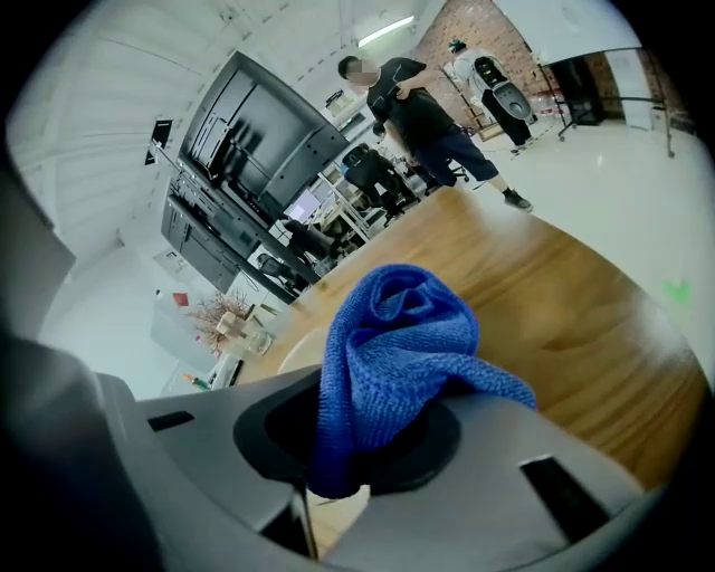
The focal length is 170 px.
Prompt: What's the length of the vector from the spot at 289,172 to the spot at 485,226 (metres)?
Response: About 0.642 metres.

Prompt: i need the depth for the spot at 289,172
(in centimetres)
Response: About 53.7 centimetres.

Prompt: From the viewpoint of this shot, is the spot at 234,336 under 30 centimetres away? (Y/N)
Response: N.

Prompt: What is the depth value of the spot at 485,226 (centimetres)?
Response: About 18.6 centimetres.

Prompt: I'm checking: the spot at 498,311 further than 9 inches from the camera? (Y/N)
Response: N.

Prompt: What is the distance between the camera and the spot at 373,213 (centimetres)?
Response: About 294.3 centimetres.

